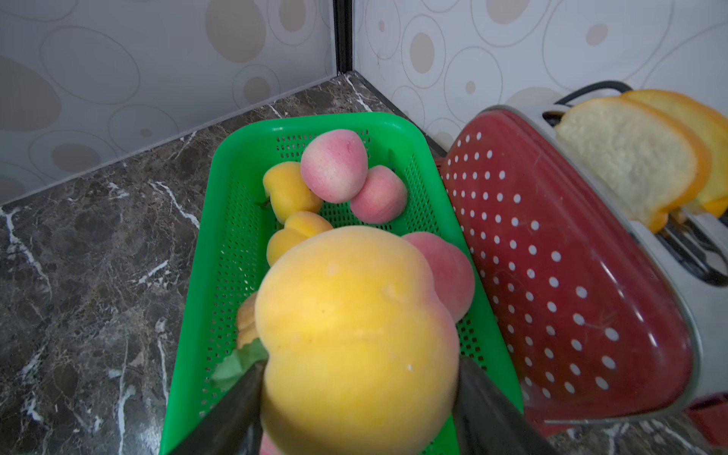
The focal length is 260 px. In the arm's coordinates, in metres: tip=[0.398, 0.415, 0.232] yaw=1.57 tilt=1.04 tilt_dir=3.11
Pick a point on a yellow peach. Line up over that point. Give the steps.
Yellow peach: at (354, 335)
Where the gripper would land: (364, 370)
Offset right in the picture ≈ -0.005 m
Offset up in the picture ≈ 0.006 m
Picture right, in the arm's axes = (cos(yaw), sin(yaw)) = (cos(1.57), sin(1.57)) = (0.001, 1.000)
Picture up, in the arm's axes = (-sin(yaw), cos(yaw)) = (-1.000, 0.001)
Move = offset right × picture right + offset up × picture up = -0.005 × (0.001, 1.000) + 0.006 × (-1.000, 0.001) = (-0.006, -0.005) m
Goal = tip + move = (0.398, 0.415) + (-0.006, -0.005) = (0.392, 0.410) m
Distance to move = √((-0.006)² + (-0.005)²) = 0.008 m
Lined up before moving (within 0.02 m)? 0.008 < 0.02, so yes
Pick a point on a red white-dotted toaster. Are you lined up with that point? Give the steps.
Red white-dotted toaster: at (551, 276)
Where the gripper would land: (364, 370)
Offset right in the picture ≈ 0.132 m
Offset up in the picture ≈ 0.060 m
Picture right, in the arm's axes = (cos(yaw), sin(yaw)) = (cos(1.57), sin(1.57)) = (0.001, 1.000)
Picture up, in the arm's axes = (-sin(yaw), cos(yaw)) = (-1.000, 0.001)
Move = offset right × picture right + offset up × picture up = 0.132 × (0.001, 1.000) + 0.060 × (-1.000, 0.001) = (-0.060, 0.132) m
Goal = tip + move = (0.398, 0.415) + (-0.060, 0.132) = (0.338, 0.547) m
Distance to move = √((-0.060)² + 0.132²) = 0.145 m
Lined up (within 0.02 m)? 0.145 ≥ 0.02, so no
